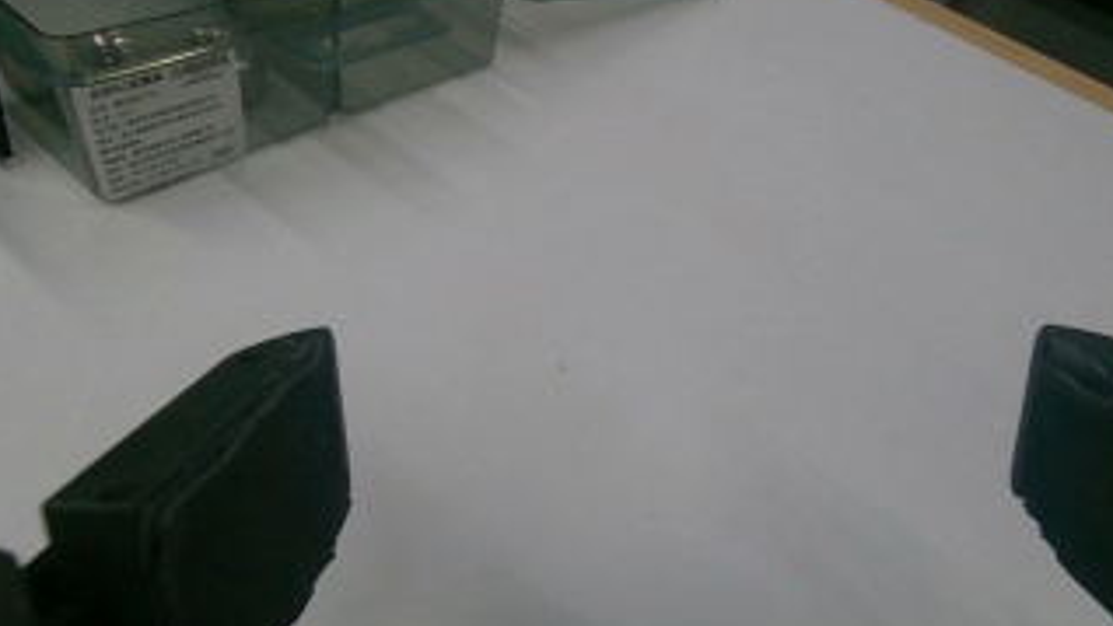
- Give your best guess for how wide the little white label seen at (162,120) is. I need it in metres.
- Looks like 0.033 m.
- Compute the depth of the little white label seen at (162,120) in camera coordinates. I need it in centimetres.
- Close to 16.6 cm.
